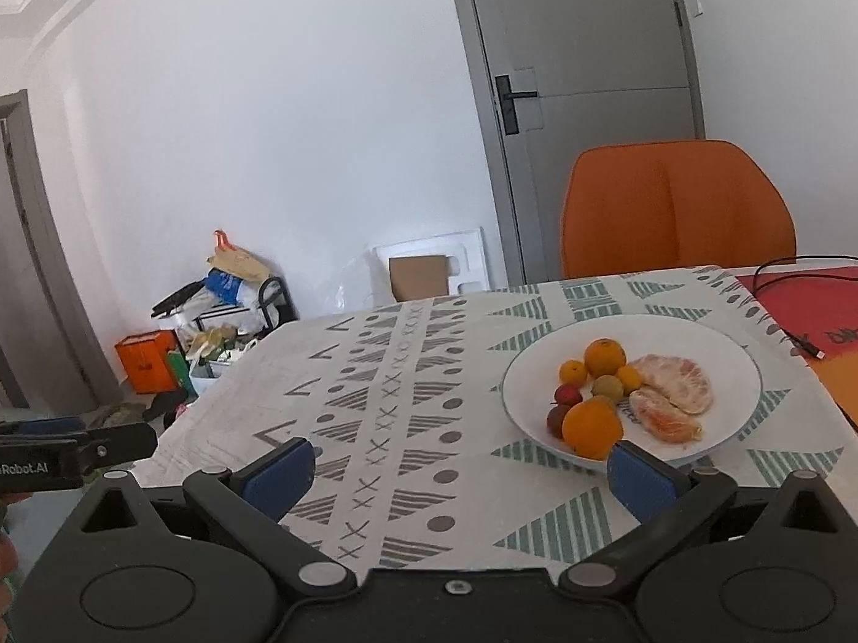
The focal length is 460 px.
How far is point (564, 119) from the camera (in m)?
1.571
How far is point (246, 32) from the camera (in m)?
1.502
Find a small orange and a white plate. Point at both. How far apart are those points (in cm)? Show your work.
Small orange: at (604, 355), depth ≈ 37.9 cm
White plate: at (532, 374), depth ≈ 38.5 cm
Offset in the image plane ≈ 6.4 cm
Depth offset = 38.5 - 37.9 = 0.6 cm
Straight-line distance = sqrt(offset in the image plane^2 + depth offset^2) = sqrt(6.4^2 + 0.6^2) = 6.4 cm
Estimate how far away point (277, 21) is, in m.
1.475
